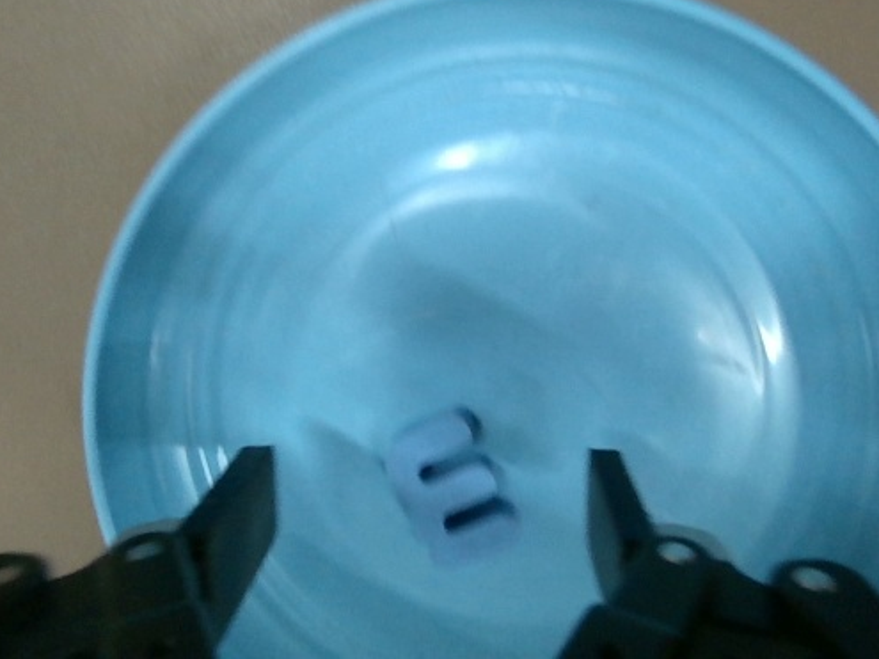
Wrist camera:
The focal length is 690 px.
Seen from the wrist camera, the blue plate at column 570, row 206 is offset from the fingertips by 3.4 cm to the right.
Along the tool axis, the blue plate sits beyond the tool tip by 0.5 cm.
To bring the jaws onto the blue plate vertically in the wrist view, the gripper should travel 7.0 cm up.
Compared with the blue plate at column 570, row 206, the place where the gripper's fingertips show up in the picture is lower.
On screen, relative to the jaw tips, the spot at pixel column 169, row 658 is lower.
